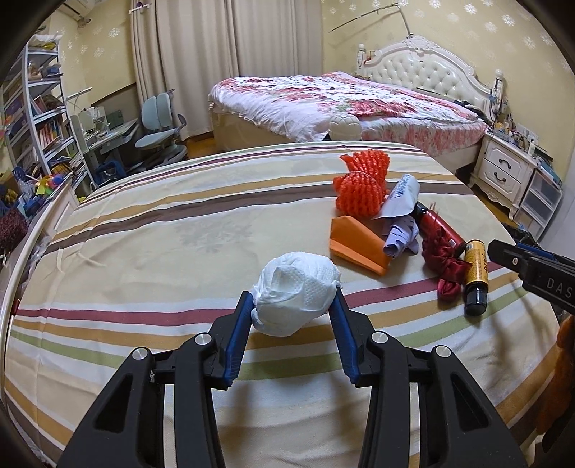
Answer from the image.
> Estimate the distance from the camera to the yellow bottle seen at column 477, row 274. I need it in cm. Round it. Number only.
13
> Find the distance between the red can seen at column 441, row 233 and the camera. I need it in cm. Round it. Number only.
16
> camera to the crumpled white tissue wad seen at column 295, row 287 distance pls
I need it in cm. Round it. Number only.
10
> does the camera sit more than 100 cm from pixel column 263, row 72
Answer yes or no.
Yes.
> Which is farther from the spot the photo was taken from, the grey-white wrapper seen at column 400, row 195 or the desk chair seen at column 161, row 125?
desk chair
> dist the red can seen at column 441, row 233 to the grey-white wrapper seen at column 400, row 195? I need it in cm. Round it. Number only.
5
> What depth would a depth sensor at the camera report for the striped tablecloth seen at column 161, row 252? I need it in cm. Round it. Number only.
19
